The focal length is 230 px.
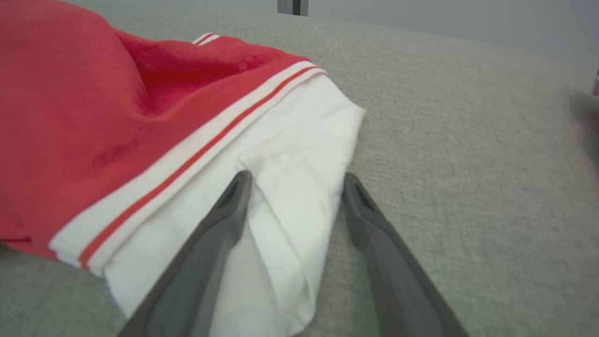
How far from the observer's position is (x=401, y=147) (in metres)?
0.122

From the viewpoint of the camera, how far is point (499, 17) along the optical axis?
46.1cm

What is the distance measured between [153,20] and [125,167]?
209 mm

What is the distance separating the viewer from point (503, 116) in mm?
148

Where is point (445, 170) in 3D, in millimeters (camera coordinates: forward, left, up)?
(115, -74, -2)

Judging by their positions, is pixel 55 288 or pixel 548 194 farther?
pixel 548 194

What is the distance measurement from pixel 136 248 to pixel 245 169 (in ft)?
0.165

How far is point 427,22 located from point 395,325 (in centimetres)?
62.2

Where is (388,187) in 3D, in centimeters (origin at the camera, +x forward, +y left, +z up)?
(10.6, -4.2, -1.0)

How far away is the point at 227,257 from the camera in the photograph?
0.084 metres

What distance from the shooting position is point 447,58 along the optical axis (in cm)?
20.1

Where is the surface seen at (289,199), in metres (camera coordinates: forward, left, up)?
(0.096, 0.003, -0.014)

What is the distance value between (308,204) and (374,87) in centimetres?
10.5

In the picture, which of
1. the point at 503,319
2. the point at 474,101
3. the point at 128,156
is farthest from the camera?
the point at 474,101

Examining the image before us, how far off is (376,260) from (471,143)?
4.07 inches

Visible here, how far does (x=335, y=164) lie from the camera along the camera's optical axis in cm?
10.8

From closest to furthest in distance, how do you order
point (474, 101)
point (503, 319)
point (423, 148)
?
point (503, 319), point (423, 148), point (474, 101)

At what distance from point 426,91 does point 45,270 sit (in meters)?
0.216

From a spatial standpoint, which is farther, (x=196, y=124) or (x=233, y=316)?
(x=196, y=124)

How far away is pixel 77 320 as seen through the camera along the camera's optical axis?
69mm

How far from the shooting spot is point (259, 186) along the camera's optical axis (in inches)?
3.95

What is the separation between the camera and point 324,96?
0.141 meters
